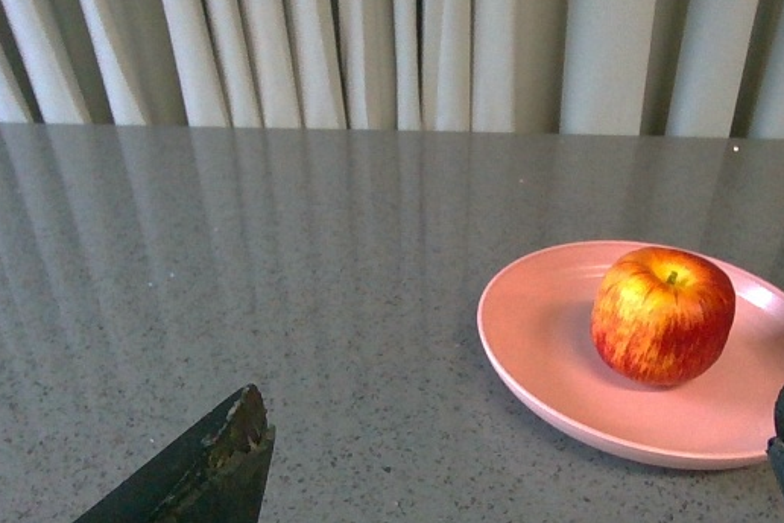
> From the camera's view, which side of the gripper is the apple not on, left or right?
a: left
b: right
a: left
> Someone sharing the camera's viewpoint is told to glance toward the apple. With 12 o'clock straight ahead, should they glance nearer 3 o'clock or 9 o'clock?
a: 3 o'clock
b: 9 o'clock
a: 3 o'clock
